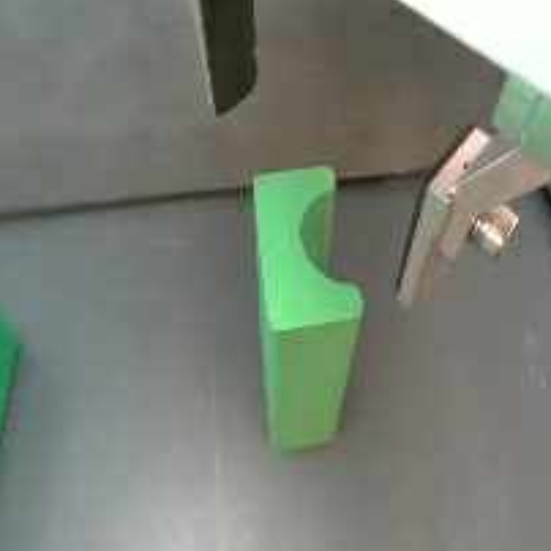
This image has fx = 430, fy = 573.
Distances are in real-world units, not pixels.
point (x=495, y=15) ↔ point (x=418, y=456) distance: 7.8in
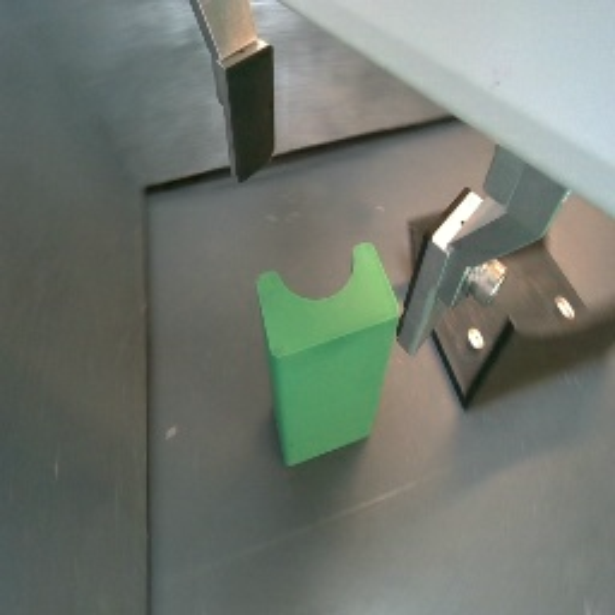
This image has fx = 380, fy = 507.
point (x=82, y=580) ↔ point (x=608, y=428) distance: 12.6in
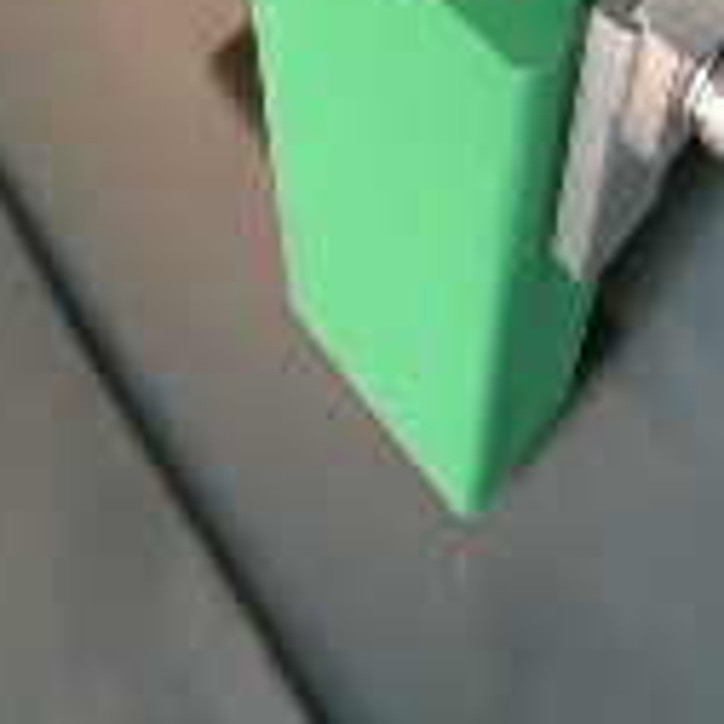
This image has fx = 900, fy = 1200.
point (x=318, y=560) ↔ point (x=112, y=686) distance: 3.0in
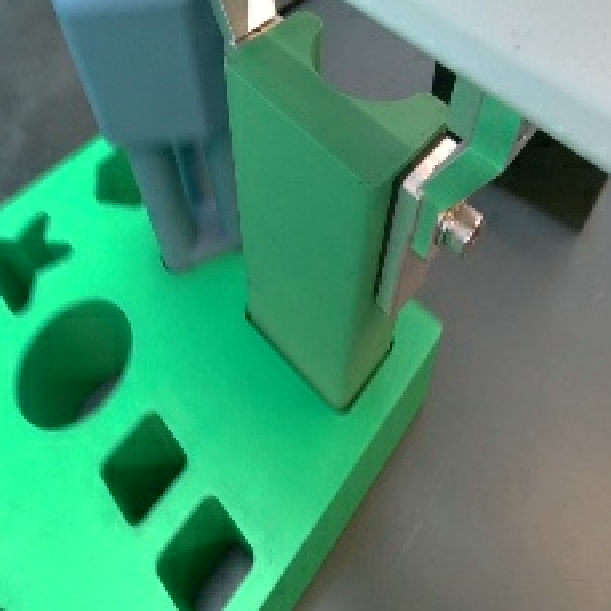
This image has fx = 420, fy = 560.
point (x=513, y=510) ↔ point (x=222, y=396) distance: 5.6in
